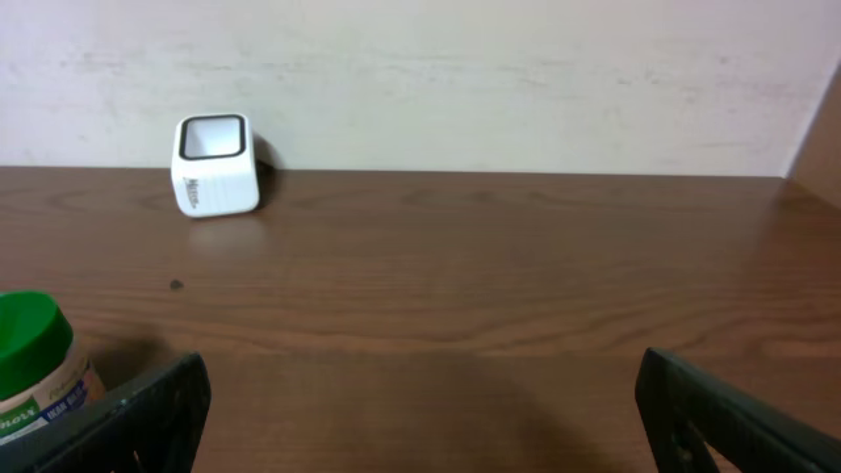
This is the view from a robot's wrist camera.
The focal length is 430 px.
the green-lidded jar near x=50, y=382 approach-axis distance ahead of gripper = 0.088 meters
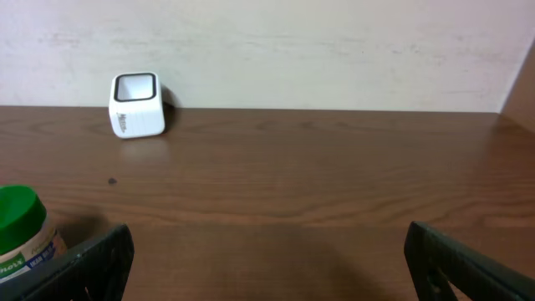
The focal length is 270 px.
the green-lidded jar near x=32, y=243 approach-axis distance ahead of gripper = 0.088 meters
